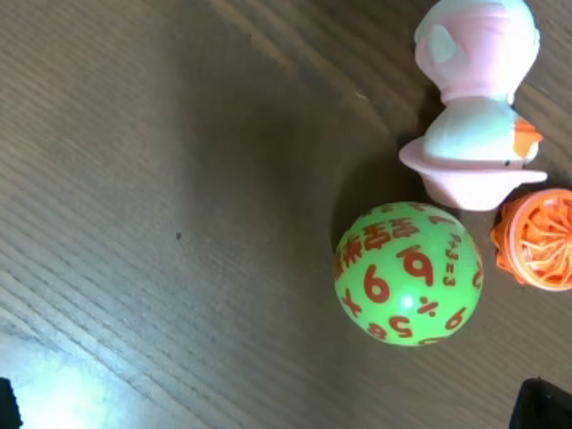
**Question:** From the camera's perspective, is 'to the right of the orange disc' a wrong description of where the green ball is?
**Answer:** Yes.

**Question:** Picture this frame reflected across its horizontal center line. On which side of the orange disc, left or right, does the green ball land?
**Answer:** Left.

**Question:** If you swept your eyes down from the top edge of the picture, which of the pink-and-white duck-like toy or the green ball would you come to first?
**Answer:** The pink-and-white duck-like toy.

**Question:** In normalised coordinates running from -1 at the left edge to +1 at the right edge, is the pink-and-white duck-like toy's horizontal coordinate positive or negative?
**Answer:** Positive.

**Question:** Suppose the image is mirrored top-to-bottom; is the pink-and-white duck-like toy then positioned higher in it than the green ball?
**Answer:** No.

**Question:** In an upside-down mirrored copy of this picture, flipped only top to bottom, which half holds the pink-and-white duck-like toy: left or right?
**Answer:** Right.

